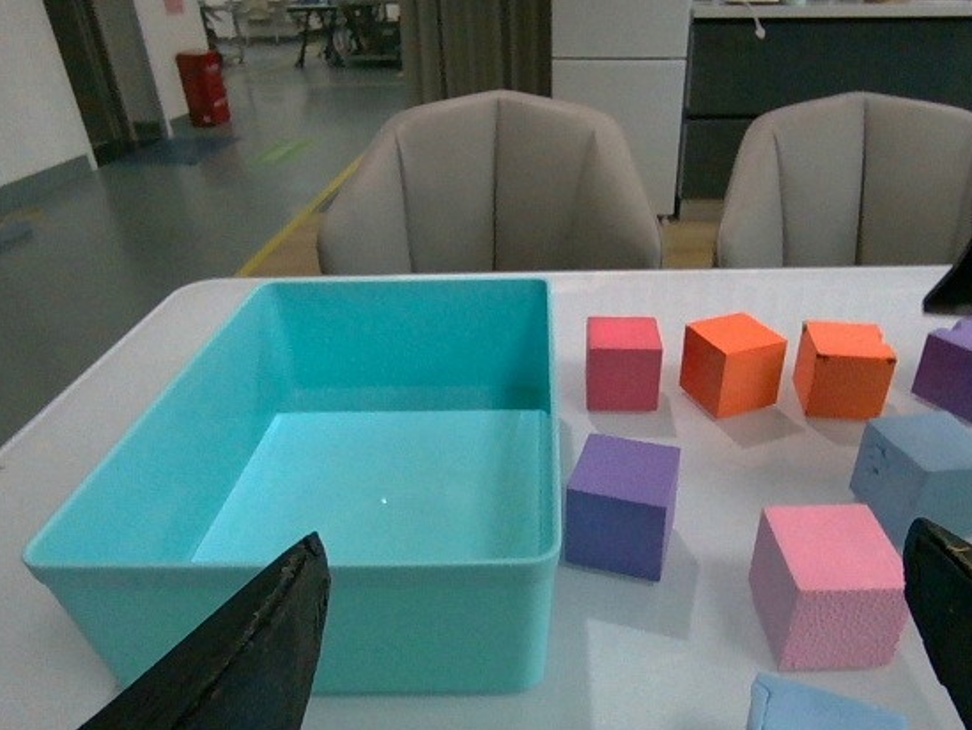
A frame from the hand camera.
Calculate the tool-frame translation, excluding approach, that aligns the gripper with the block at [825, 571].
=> right 14 centimeters, then down 18 centimeters
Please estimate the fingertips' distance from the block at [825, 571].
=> 29 centimeters
